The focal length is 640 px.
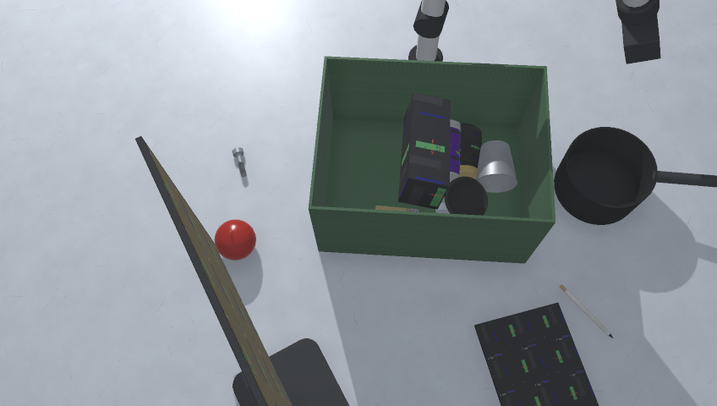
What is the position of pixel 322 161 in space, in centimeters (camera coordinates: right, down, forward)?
(-6.7, -7.7, 117.6)

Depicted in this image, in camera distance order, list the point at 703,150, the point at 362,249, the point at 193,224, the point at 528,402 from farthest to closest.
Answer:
1. the point at 703,150
2. the point at 362,249
3. the point at 528,402
4. the point at 193,224

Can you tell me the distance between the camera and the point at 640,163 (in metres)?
1.246

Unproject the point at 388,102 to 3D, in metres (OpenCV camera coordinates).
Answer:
(0.060, -0.201, 1.276)

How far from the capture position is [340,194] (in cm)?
128.4

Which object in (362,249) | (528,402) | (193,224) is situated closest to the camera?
(193,224)

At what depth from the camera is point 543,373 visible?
1133 mm

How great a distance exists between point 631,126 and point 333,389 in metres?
0.817

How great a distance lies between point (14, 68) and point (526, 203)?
1.150 m

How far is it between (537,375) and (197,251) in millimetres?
695

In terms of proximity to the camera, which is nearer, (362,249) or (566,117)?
(362,249)

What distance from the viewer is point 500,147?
119.9cm

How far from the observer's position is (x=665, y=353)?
1.153 meters

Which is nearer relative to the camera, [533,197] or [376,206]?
[533,197]

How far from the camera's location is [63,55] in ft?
4.698

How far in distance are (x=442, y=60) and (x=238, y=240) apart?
0.585m

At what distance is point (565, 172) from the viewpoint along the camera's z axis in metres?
1.206

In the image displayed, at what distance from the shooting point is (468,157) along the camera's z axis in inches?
48.29

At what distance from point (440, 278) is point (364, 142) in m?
0.327

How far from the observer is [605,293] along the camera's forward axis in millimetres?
1198

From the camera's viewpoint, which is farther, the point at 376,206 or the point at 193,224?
the point at 376,206

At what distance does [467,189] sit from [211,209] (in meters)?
0.510

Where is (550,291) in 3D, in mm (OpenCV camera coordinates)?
(362, 167, 1201)
